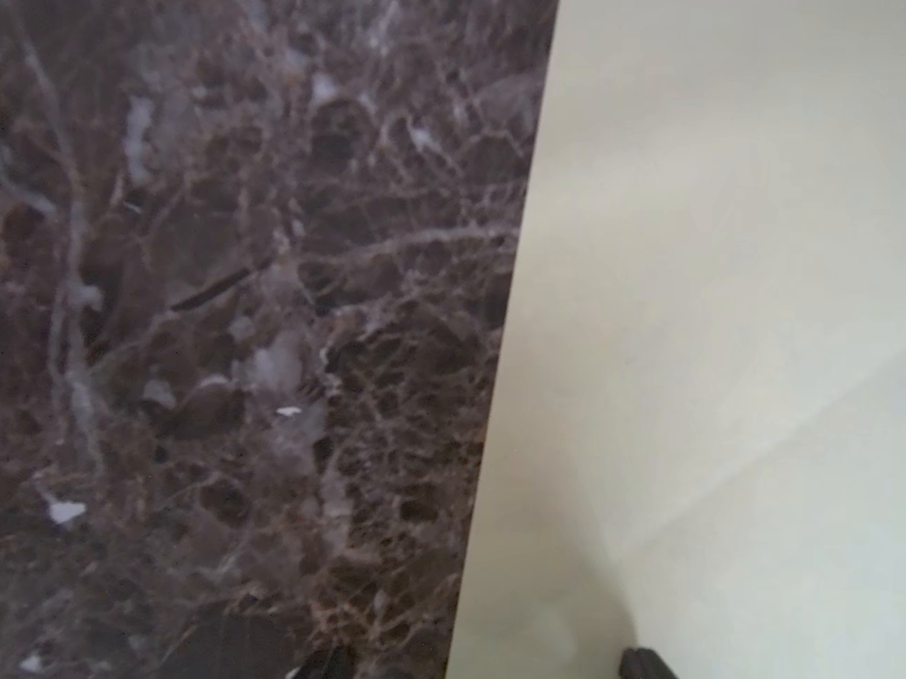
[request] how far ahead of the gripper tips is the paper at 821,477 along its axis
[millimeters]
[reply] 18 mm.
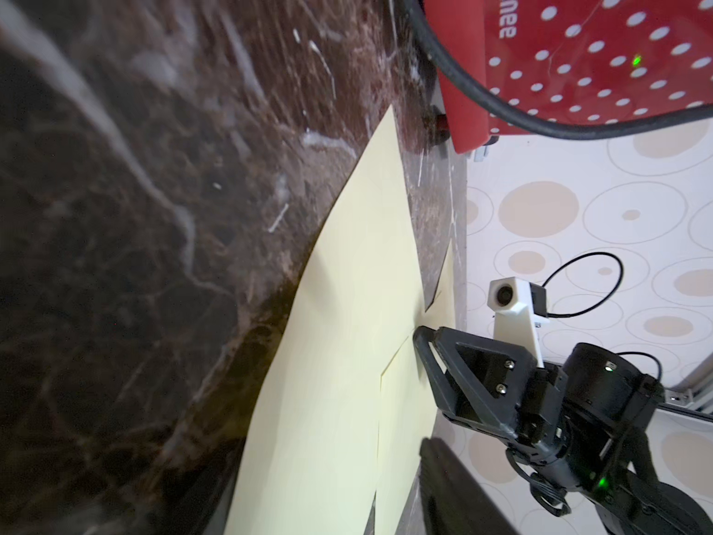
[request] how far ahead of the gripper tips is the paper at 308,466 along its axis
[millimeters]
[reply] 25 mm.
